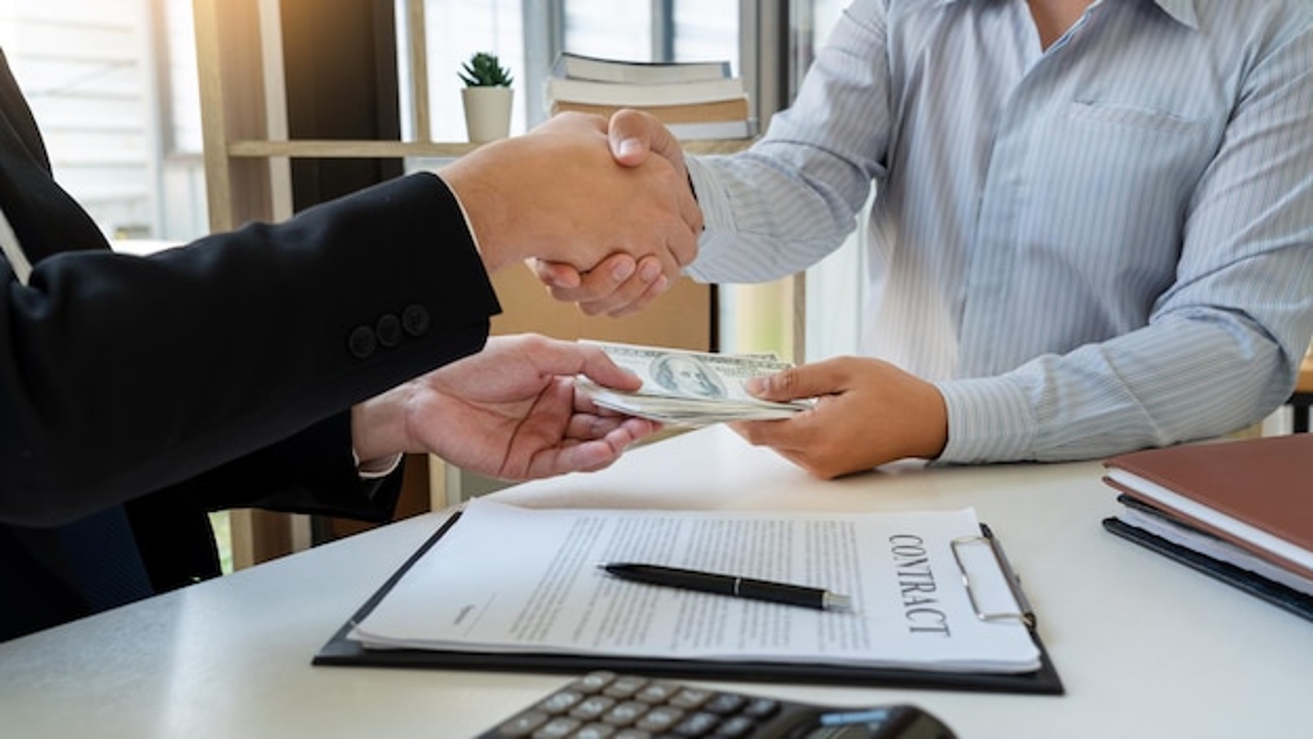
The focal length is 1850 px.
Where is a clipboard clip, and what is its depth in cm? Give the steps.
Position in the image: (1003, 569)
Opposite edges: (967, 536), (1030, 628)
Size in pixels = sqrt((1030 - 967)^2 + (628 - 536)^2) = 112 px
Physical size ≈ 4.9 cm
Distance = focal length * physical size / size in pixels = 1850 * 4.9 / 112 = 80.9 cm
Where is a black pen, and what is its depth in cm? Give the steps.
Position in the image: (730, 586)
Opposite edges: (598, 565), (850, 603)
Size in pixels = sqrt((850 - 598)^2 + (603 - 565)^2) = 255 px
Physical size ≈ 11.5 cm
Distance = focal length * physical size / size in pixels = 1850 * 11.5 / 255 = 83.4 cm
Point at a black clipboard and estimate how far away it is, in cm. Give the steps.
Position in the image: (678, 670)
Opposite edges: (332, 639), (1056, 677)
Size in pixels = sqrt((1056 - 332)^2 + (677 - 639)^2) = 725 px
Physical size ≈ 29.8 cm
Distance = focal length * physical size / size in pixels = 1850 * 29.8 / 725 = 76.0 cm
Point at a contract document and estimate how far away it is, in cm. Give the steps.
Position in the image: (607, 614)
Opposite edges: (393, 588), (1016, 595)
Size in pixels = sqrt((1016 - 393)^2 + (595 - 588)^2) = 623 px
Physical size ≈ 28.5 cm
Distance = focal length * physical size / size in pixels = 1850 * 28.5 / 623 = 84.6 cm
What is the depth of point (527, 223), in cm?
96.3
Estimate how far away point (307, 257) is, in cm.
80.7
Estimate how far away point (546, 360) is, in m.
1.087
